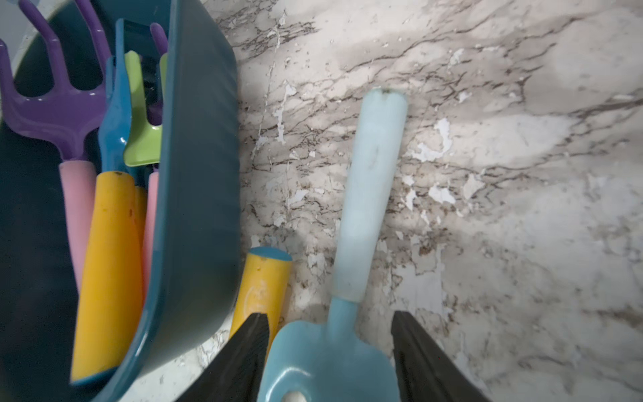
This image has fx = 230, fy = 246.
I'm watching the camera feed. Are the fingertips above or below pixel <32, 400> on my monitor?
above
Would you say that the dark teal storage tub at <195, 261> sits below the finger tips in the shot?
nope
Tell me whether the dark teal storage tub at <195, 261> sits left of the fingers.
yep
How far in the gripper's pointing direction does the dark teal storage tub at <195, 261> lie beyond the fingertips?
around 1.7 centimetres
